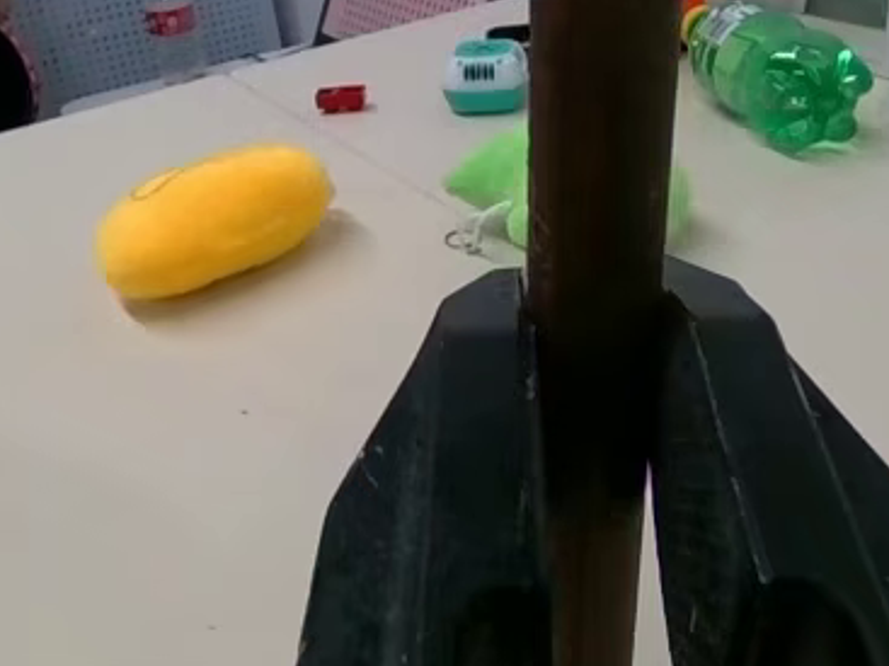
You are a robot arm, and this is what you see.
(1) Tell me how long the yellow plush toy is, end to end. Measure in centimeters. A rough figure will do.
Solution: 11 cm
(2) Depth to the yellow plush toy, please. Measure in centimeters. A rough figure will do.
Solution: 41 cm
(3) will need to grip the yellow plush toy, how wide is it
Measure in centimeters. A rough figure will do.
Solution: 5 cm
